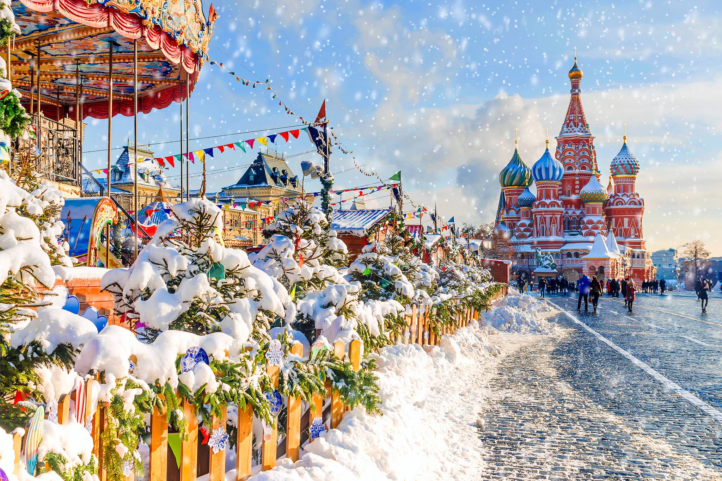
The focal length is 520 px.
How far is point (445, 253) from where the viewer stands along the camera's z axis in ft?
93.7

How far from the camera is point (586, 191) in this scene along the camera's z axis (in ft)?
226

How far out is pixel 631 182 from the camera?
2891 inches

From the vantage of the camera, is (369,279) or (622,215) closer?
(369,279)

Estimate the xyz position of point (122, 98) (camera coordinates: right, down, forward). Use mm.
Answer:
(-5973, -3558, 13039)

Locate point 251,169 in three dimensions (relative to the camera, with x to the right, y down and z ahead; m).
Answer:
(-12.66, -8.24, 60.22)

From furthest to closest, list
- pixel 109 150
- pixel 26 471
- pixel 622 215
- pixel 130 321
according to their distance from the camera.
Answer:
1. pixel 622 215
2. pixel 109 150
3. pixel 130 321
4. pixel 26 471

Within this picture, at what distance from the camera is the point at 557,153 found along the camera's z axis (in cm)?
7244

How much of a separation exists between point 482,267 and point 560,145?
44.3 meters

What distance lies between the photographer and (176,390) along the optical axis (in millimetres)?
2951

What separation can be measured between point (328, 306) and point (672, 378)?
6268 mm

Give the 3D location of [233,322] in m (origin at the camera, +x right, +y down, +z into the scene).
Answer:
(-0.86, 0.55, 3.51)

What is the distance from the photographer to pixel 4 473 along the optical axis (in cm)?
187

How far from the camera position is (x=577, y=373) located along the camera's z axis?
8.73m

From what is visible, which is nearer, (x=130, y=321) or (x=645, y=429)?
(x=130, y=321)

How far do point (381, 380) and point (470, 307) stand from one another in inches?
361

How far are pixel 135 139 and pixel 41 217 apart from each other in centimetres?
374

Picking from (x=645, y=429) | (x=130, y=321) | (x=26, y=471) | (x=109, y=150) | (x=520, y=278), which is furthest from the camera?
(x=520, y=278)

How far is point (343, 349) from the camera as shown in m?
4.70

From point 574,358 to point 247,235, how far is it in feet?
130

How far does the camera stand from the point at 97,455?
2.57 metres

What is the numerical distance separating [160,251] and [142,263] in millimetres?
195

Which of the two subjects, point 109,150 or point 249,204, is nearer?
point 109,150
